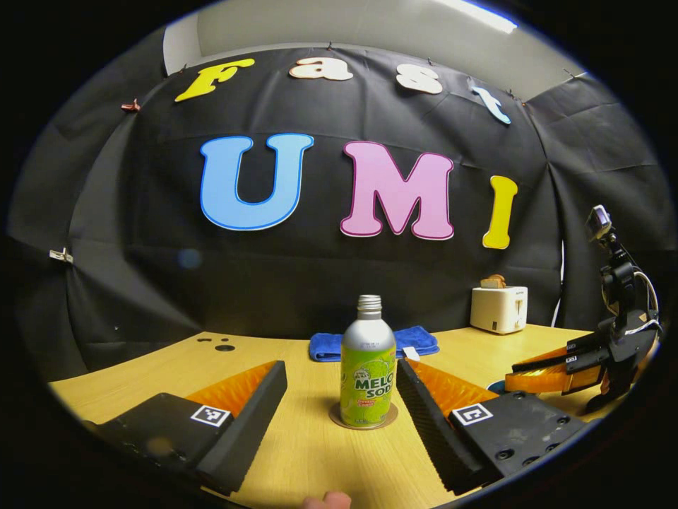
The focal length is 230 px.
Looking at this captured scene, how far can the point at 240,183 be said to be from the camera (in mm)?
581

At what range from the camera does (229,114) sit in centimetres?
57.2

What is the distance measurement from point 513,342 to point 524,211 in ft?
2.06

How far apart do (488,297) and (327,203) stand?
2.018ft

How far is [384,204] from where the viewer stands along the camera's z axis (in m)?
0.63

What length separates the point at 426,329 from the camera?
0.67 meters

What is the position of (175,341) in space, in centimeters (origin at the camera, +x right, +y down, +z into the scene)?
(-55.0, 32.8, 55.8)

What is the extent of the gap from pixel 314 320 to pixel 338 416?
15.60 inches

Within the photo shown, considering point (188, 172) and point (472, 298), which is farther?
point (472, 298)

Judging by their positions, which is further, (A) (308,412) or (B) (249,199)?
(B) (249,199)

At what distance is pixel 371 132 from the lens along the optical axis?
63.0 cm

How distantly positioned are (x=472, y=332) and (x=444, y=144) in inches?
29.48

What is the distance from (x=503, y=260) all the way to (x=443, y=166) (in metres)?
0.46

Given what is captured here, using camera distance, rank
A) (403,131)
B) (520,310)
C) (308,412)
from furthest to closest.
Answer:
(403,131) > (520,310) > (308,412)

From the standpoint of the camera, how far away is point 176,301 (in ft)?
1.85

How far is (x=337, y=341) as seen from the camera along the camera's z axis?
21.44 inches

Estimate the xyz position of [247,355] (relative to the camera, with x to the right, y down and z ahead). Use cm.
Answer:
(-21.3, 26.5, 44.5)

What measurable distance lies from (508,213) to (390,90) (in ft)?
2.36

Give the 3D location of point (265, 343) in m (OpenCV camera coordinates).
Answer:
(-0.205, 0.277, 0.558)

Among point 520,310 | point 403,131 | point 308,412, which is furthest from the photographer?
point 403,131

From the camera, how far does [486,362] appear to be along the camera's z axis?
35.6cm

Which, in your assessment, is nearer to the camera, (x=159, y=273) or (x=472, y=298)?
(x=159, y=273)

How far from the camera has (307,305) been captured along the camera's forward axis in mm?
617
